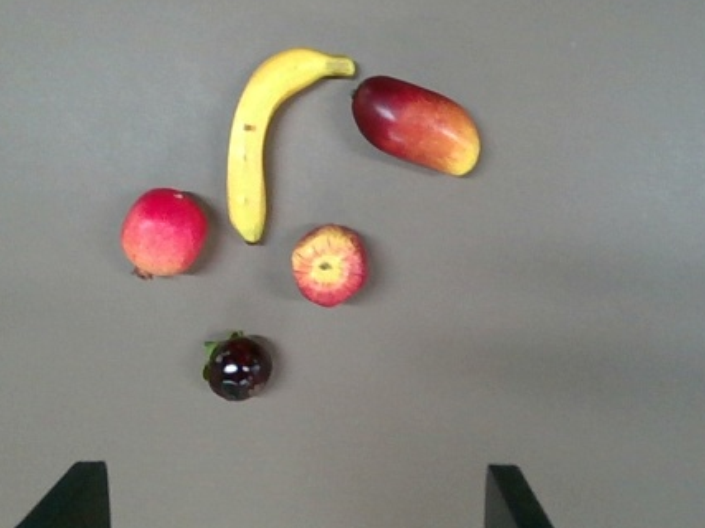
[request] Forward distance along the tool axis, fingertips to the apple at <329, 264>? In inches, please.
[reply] approx. 15 in
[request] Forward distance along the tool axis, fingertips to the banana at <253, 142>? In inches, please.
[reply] approx. 17 in
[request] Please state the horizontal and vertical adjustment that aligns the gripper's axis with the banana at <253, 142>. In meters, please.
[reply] 0.07 m to the left, 0.13 m up
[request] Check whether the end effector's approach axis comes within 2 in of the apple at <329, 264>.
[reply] yes
